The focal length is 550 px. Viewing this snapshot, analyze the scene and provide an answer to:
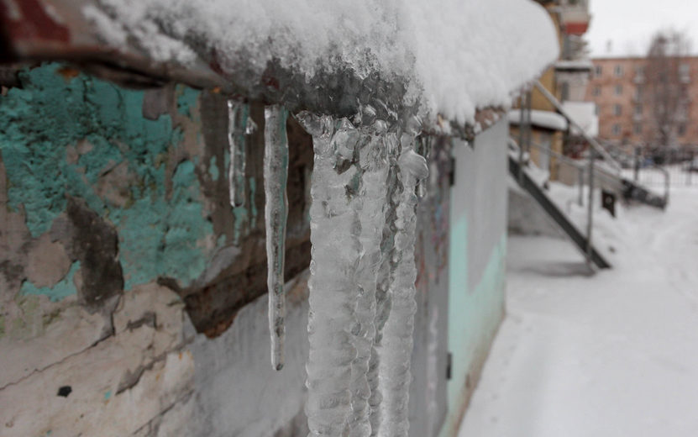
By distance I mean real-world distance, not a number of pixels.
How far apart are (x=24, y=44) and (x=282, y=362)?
100cm

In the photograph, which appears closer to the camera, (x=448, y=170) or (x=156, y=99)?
(x=156, y=99)

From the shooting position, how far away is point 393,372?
141 centimetres

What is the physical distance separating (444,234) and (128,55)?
3.12m

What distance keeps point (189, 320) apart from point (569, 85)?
13.1 metres

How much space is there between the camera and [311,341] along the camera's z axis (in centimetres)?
111

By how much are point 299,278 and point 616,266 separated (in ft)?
23.8

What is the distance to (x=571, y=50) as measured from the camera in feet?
43.4

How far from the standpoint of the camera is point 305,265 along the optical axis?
6.00 ft

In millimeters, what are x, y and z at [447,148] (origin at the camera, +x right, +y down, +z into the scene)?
(622, -444, 3496)

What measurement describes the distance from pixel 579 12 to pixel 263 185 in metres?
13.0

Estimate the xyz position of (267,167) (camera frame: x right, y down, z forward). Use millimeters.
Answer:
(-152, -95, 1029)

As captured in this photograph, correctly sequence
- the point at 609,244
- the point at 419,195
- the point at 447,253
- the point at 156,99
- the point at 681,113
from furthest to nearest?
the point at 681,113 → the point at 609,244 → the point at 447,253 → the point at 419,195 → the point at 156,99

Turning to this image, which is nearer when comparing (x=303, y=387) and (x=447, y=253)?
(x=303, y=387)

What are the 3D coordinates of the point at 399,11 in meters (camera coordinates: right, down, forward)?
(0.10, -0.42, 1.13)

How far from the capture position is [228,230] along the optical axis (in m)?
1.35

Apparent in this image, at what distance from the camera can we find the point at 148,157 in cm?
111

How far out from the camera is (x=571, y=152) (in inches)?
577

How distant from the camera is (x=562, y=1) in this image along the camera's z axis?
37.8 ft

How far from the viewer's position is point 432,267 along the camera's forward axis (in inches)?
125

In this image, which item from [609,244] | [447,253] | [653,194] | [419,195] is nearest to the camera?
[419,195]

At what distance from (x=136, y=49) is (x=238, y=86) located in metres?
0.18

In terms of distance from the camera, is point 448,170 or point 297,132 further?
point 448,170
